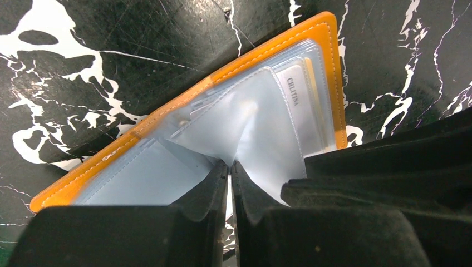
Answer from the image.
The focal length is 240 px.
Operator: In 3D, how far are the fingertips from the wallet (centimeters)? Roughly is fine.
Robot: 4
